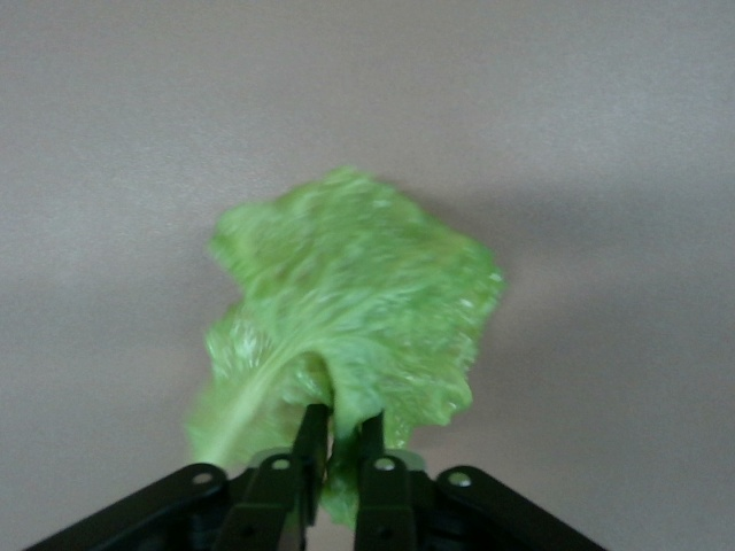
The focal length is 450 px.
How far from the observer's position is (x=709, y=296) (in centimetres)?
20.3

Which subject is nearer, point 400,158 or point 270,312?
point 270,312

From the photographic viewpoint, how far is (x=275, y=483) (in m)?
0.111

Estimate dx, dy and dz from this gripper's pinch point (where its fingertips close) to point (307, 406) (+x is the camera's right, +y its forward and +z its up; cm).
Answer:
(-1.3, -0.5, 1.7)

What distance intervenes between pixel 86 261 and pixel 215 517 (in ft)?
0.477

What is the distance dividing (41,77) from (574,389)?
274 mm

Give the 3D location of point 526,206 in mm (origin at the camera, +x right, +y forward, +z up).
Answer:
(69, 196, 33)

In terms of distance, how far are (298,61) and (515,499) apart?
7.01 inches

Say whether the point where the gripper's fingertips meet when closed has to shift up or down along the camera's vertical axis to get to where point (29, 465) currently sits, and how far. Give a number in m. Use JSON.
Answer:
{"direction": "down", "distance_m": 0.028}

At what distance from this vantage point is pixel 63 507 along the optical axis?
0.720 ft

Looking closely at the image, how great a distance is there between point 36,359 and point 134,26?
0.514 ft

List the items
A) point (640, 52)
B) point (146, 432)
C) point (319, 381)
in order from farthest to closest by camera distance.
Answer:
1. point (146, 432)
2. point (640, 52)
3. point (319, 381)

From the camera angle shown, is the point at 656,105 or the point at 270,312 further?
the point at 656,105

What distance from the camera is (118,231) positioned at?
198mm

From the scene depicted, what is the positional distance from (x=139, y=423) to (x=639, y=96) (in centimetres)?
27.1

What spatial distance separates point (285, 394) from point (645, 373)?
16.9 centimetres

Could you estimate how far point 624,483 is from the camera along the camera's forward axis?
0.218m

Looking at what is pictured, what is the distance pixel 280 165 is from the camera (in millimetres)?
193

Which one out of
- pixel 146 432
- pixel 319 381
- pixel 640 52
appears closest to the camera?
pixel 319 381

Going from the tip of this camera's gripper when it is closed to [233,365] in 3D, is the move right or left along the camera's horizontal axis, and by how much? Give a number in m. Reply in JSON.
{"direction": "left", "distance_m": 0.040}

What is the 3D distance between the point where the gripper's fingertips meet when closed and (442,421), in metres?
0.038

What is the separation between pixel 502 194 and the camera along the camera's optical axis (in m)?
0.195

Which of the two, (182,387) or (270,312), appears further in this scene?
(182,387)

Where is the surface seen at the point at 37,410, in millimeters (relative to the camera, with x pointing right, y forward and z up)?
(-160, 211, -62)

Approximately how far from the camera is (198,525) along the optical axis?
0.106m

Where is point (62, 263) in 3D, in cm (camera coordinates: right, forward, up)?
(-14.0, 20.0, 0.8)

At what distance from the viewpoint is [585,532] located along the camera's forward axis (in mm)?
222
